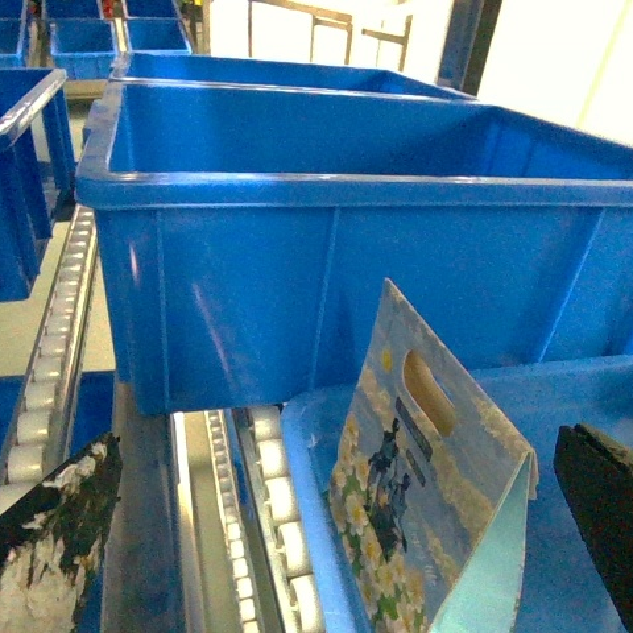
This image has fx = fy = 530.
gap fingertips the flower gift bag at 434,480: 14.1 cm
